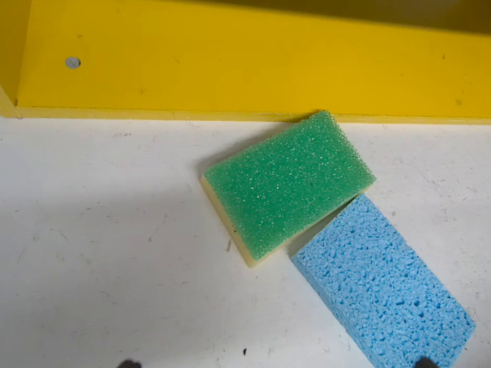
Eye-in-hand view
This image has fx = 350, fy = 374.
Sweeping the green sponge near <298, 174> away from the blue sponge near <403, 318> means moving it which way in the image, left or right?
left
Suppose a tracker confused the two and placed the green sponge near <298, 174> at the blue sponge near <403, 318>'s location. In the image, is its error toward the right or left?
right
